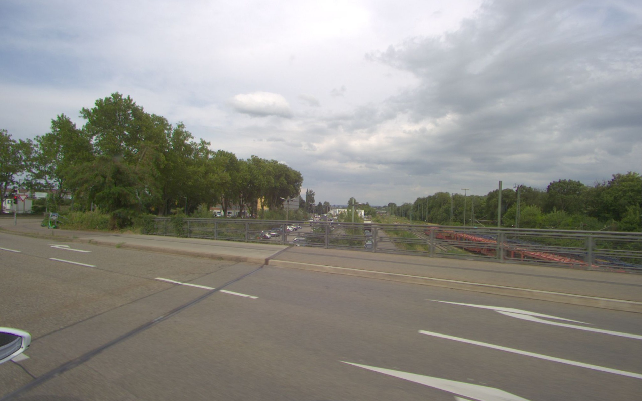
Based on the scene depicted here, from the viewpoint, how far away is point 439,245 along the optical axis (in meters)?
10.8

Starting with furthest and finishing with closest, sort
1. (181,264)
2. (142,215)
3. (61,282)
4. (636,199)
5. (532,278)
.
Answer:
(636,199), (142,215), (181,264), (532,278), (61,282)

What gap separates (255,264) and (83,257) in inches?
232

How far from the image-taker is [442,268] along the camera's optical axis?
9.04 metres

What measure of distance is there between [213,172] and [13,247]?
65.8 metres

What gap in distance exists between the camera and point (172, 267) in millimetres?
9358

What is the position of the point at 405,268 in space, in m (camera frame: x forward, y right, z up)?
(8.96, 2.29, -1.62)

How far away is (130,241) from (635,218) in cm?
8902

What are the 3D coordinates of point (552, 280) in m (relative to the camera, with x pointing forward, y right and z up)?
(7.62, 5.37, -1.64)

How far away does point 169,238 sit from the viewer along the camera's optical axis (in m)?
17.0

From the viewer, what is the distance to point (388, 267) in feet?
29.8

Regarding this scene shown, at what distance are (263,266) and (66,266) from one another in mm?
5286

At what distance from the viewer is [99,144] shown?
181 ft

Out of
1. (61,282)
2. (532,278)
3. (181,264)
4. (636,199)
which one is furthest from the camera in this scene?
(636,199)

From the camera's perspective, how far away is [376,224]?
39.2 ft

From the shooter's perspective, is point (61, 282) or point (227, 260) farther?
point (227, 260)

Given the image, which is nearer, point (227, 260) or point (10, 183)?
point (227, 260)

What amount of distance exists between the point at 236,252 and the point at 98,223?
19.3m

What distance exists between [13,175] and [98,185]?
5456 cm

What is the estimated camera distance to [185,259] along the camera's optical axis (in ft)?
36.4

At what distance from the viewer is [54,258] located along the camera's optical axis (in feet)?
34.6

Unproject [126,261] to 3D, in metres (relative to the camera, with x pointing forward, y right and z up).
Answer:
(10.26, -6.10, -1.64)

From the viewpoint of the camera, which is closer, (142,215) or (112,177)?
(112,177)
